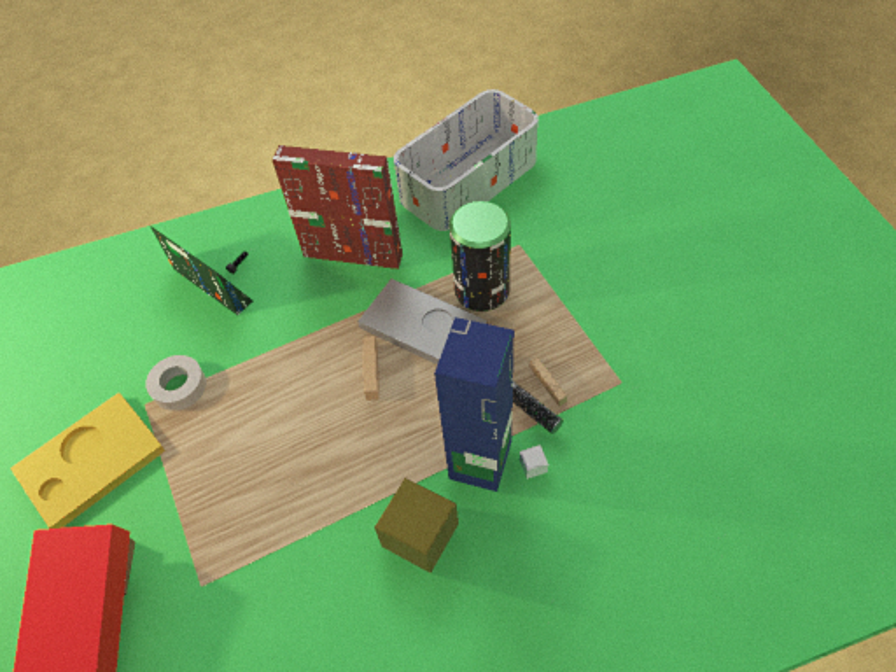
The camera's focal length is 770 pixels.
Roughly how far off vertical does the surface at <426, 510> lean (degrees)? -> 90°.
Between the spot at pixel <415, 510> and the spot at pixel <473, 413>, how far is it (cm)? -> 12.5 centimetres.
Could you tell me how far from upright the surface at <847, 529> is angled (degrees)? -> 90°.
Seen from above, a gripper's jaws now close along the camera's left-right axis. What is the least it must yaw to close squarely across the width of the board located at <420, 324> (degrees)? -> 55°.
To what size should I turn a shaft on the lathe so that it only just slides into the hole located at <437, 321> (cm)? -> 3.6 centimetres.
